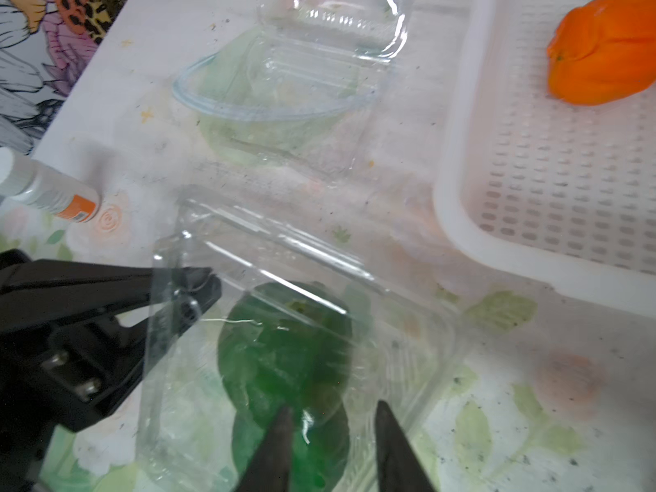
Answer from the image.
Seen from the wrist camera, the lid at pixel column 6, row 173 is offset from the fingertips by 29.4 cm to the left.
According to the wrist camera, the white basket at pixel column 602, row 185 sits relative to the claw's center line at 3.7 cm up.
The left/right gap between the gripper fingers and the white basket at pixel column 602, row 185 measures 21.5 cm to the right.
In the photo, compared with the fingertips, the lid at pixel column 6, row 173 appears higher.
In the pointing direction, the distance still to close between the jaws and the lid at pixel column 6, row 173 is 18.8 cm.
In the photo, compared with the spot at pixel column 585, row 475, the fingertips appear higher.
